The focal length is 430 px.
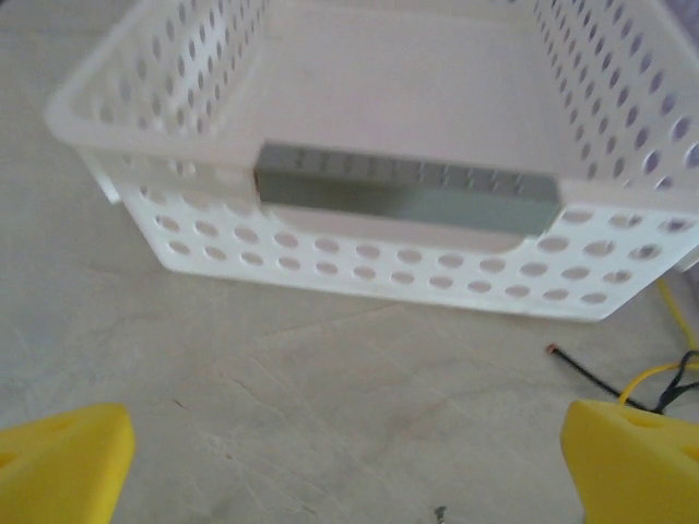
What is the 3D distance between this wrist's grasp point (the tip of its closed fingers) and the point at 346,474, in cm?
6.2

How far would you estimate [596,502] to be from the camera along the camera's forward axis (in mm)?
83

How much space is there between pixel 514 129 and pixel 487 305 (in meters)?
0.132

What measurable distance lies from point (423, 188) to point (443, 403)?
0.291ft

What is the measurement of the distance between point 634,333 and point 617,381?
0.026 metres

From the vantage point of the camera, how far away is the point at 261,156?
0.112 m

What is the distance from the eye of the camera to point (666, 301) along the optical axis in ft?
0.619

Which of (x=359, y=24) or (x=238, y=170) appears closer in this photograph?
(x=238, y=170)

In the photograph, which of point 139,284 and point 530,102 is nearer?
point 139,284

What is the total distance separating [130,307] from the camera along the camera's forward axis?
17.7 centimetres

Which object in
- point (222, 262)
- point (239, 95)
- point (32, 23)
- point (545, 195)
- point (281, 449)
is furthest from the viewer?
point (32, 23)

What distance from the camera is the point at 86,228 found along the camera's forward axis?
201 mm

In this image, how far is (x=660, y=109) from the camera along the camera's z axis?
0.164m

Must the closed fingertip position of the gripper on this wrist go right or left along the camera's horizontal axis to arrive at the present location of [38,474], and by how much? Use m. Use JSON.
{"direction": "left", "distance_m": 0.049}

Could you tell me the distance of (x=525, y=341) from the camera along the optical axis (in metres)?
0.176

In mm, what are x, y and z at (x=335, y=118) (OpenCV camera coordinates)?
(-4, -86, 253)

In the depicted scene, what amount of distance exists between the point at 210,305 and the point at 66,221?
0.089 meters

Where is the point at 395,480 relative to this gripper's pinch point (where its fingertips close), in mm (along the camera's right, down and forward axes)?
(17, 38, 50)

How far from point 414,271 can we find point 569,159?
0.133 m

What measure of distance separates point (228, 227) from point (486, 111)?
190 millimetres

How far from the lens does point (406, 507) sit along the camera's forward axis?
138 millimetres

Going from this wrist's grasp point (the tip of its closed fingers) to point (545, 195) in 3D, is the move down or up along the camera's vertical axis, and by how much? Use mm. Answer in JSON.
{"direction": "up", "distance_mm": 52}

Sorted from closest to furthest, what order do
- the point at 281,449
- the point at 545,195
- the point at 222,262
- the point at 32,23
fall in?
the point at 545,195, the point at 281,449, the point at 222,262, the point at 32,23

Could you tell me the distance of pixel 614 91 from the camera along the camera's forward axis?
0.196 m

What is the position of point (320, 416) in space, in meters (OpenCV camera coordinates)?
(-0.008, 0.055, 0.154)

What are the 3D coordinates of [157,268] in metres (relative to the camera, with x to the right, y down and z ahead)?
(-0.082, 0.002, 0.189)

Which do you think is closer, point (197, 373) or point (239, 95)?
point (197, 373)
